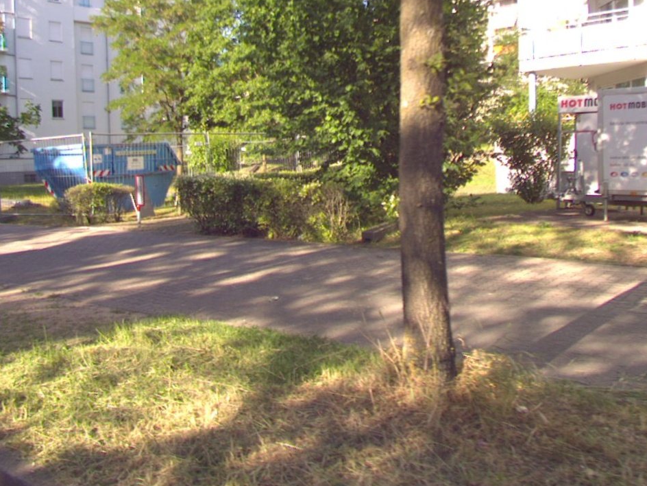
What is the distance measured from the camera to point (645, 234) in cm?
946

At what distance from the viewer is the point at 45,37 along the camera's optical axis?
46969 millimetres

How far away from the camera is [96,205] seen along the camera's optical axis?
47.3ft

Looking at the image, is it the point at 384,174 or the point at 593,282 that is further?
the point at 384,174

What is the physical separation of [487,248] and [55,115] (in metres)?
47.6

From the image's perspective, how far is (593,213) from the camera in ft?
39.3

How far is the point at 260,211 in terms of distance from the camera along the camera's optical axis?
11.2 metres

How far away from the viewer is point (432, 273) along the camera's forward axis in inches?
297

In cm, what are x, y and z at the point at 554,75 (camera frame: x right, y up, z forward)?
(680, 485, 2030)

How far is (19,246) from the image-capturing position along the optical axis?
1198 centimetres

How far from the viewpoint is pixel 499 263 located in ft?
26.3

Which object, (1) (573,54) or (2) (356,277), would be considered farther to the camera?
(1) (573,54)

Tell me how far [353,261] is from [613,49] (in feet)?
49.3

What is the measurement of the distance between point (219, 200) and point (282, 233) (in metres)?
1.31

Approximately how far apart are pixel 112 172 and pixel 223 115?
15.1 metres

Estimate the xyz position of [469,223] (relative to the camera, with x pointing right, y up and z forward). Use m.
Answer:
(2.30, 0.32, 11.07)

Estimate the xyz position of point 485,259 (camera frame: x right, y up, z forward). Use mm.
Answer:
(1933, -172, 8386)

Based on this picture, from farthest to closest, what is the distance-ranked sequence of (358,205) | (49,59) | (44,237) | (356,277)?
(49,59)
(44,237)
(358,205)
(356,277)

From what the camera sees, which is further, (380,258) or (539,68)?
(539,68)

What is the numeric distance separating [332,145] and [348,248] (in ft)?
12.5

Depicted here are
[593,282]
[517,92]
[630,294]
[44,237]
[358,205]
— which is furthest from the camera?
[44,237]

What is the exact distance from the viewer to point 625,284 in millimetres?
6696

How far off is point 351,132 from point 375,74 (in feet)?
3.93
